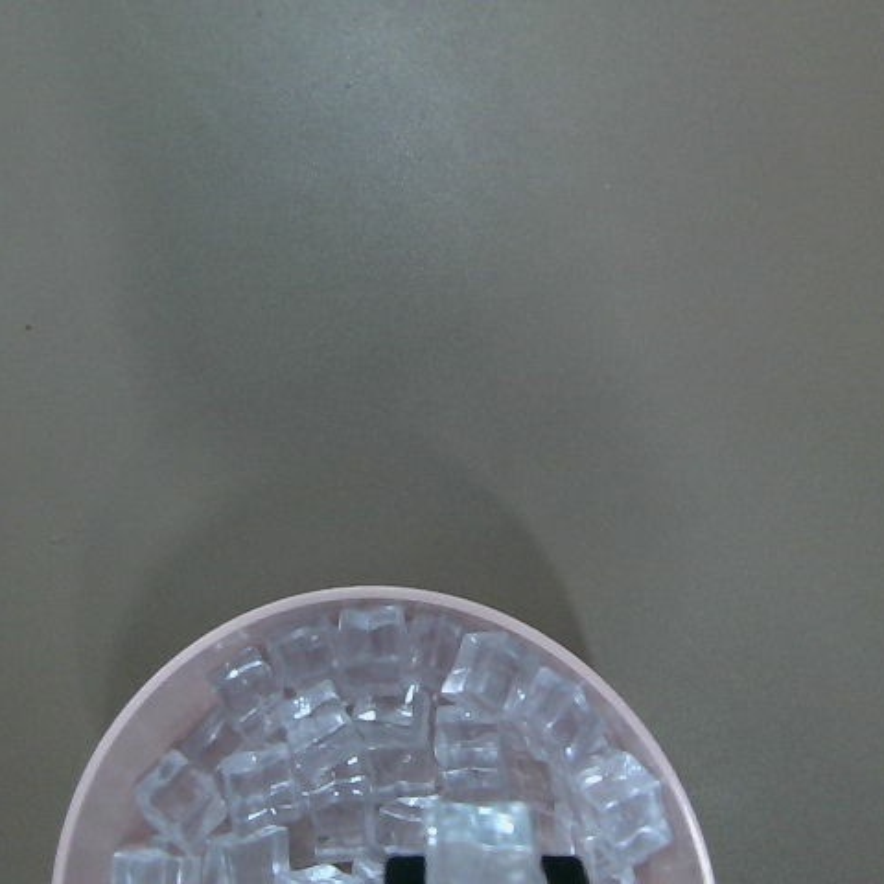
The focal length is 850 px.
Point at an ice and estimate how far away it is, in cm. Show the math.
Pixel: (177, 796)
Endpoints: (147, 774), (217, 828)
Span in the image = sqrt((217 - 147)**2 + (828 - 774)**2) = 88 px
Actual span ~ 3.1 cm
Depth = focal length * actual span / span in the image = 850 * 3.1 / 88 = 29.9 cm
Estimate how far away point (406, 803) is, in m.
0.30
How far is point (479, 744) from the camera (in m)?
0.29
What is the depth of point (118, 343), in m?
0.38
